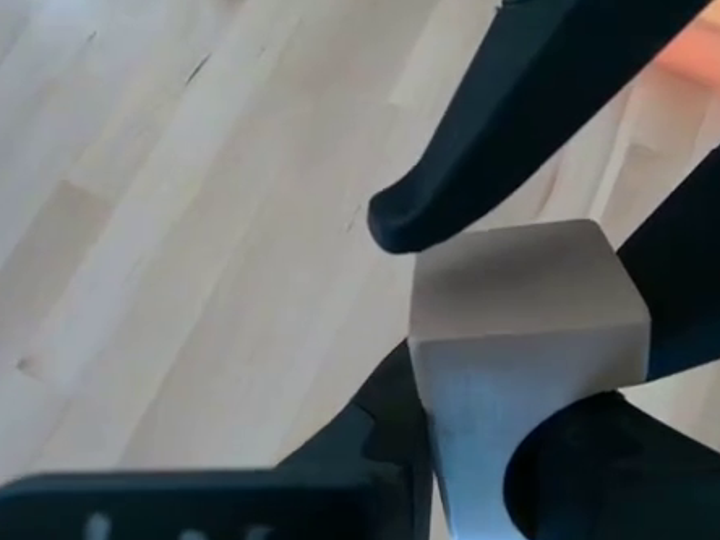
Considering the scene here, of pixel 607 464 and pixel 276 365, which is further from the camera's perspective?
pixel 276 365

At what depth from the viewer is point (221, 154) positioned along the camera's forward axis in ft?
1.318

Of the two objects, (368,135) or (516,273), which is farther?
(368,135)

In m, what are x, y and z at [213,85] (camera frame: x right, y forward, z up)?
(-0.112, 0.414, 0.142)

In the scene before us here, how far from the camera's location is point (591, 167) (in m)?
0.390

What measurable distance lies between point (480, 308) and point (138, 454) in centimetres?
34.9

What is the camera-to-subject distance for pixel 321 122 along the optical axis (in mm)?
405

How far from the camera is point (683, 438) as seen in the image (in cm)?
6.0

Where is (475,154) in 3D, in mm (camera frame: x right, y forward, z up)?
(16, 70, 16)

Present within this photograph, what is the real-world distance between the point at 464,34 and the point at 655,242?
0.388m

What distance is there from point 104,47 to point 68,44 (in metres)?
0.027

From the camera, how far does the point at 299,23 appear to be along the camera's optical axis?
423 millimetres

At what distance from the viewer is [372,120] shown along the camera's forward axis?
1.325 feet

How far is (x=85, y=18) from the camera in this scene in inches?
16.89

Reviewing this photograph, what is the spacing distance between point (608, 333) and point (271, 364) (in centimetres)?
32.1

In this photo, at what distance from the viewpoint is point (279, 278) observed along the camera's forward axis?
381 mm
